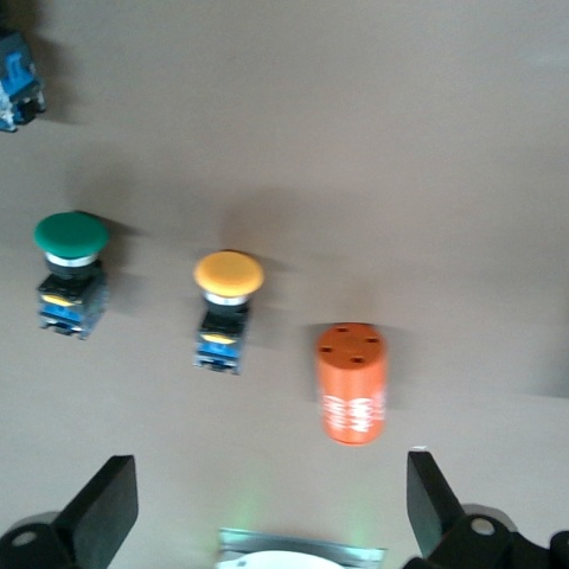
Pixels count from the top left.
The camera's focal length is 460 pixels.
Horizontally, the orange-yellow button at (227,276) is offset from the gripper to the left.
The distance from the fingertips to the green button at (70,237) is 0.19 m.
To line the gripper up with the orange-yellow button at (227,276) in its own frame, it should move 0.04 m to the left and 0.06 m up.
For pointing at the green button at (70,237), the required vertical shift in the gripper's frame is up.
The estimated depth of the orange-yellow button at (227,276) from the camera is 0.27 m.
